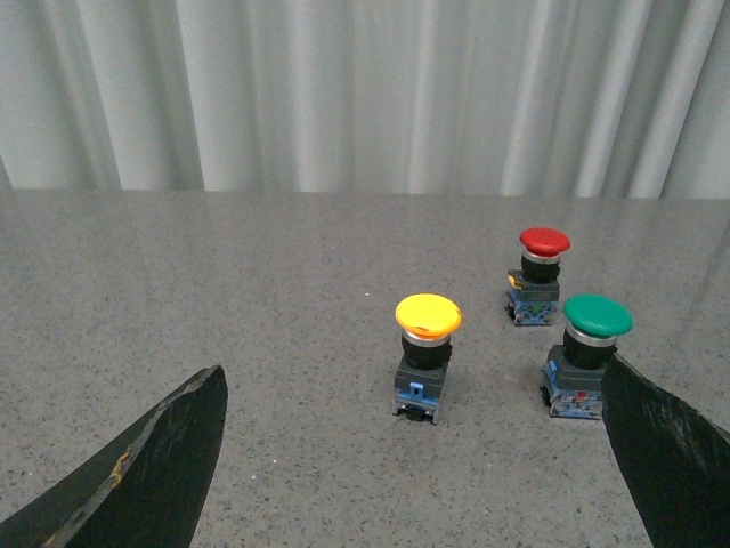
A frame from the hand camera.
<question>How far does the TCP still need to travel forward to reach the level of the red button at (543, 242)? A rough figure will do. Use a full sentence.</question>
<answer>Only counting the approach direction, the red button at (543, 242) is forward of the fingertip plane by 23 centimeters.</answer>
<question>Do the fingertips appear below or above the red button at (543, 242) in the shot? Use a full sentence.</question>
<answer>In the shot, the fingertips are below the red button at (543, 242).</answer>
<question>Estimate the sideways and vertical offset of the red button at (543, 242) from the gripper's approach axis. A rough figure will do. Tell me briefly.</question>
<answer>Move 13 centimeters right and 8 centimeters down.</answer>
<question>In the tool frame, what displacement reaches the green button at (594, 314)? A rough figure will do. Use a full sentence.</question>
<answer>The gripper should go 12 centimeters right, 8 centimeters down and 14 centimeters forward.</answer>
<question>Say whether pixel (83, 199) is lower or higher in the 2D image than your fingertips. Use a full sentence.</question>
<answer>In the 2D image, pixel (83, 199) appears higher than the fingertips.</answer>
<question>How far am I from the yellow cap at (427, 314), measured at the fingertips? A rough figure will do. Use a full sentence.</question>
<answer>The gap between the jaw tips and the yellow cap at (427, 314) is about 16 centimeters.</answer>
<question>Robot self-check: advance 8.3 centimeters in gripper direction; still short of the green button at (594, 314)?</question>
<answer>Yes</answer>
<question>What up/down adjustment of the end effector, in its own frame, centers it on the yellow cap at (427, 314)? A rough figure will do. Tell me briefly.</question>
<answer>The gripper should go 8 centimeters down.</answer>
